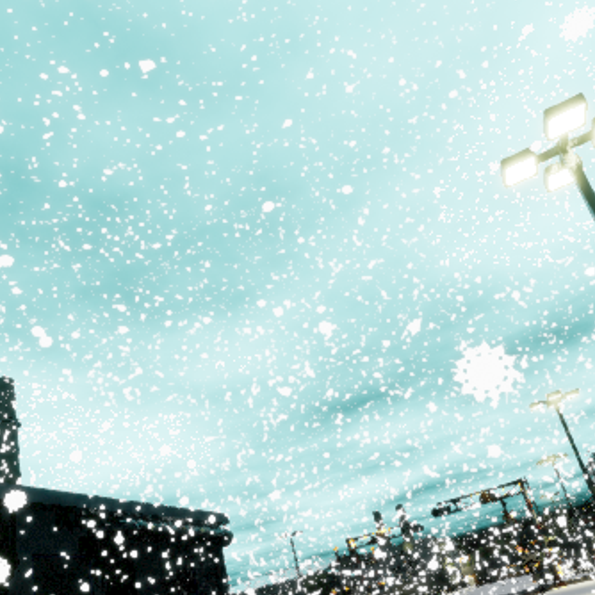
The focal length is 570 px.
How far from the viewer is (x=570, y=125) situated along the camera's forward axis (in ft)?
38.3

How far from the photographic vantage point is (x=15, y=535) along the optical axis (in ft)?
80.8

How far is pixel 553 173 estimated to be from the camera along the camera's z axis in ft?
42.1

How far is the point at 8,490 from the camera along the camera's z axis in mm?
24185

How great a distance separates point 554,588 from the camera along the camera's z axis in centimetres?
4179

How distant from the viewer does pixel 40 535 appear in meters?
26.0
